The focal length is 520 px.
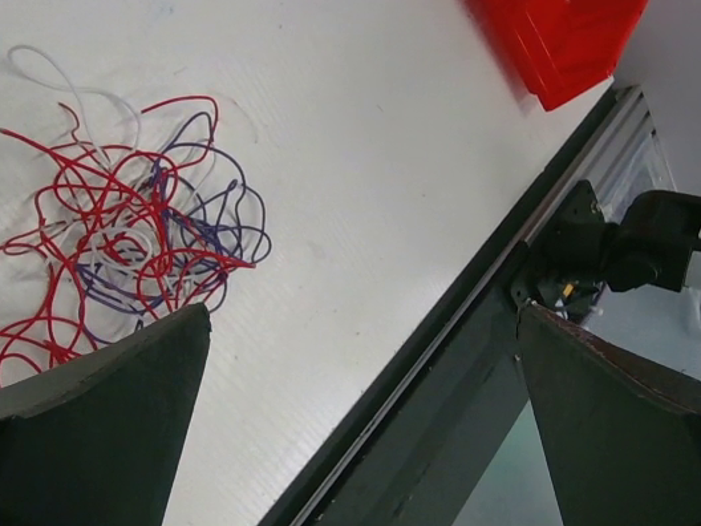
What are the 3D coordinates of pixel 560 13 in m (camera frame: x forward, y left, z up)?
(0.579, -0.241, 0.284)

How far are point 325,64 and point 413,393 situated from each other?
0.913ft

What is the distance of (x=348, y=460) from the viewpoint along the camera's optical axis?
0.41 m

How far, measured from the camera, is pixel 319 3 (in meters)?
0.39

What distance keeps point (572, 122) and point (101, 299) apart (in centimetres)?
53.6

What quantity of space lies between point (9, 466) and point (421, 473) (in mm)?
426

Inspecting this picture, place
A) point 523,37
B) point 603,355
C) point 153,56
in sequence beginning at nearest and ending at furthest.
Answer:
point 603,355 → point 153,56 → point 523,37

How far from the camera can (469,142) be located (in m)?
0.49

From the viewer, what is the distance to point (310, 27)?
38.4cm

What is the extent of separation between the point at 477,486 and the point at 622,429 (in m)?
0.45

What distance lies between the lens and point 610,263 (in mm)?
482

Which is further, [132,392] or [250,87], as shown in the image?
[250,87]

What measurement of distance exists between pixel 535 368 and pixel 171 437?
9.0cm

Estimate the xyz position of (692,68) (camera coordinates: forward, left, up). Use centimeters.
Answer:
(64.5, -44.0, 25.0)

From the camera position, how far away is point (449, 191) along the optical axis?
47.6 cm

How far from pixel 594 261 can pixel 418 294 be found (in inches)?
7.47

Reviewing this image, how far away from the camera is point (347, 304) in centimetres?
40.8

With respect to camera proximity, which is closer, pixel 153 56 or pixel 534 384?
pixel 534 384

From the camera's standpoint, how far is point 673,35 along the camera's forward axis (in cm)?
63.4

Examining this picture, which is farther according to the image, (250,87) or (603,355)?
(250,87)

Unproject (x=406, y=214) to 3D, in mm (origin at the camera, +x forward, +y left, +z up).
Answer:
(444, -48, 41)

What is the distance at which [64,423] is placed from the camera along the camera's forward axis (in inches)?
3.18

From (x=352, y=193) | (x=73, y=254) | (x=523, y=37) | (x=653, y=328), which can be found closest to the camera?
(x=73, y=254)
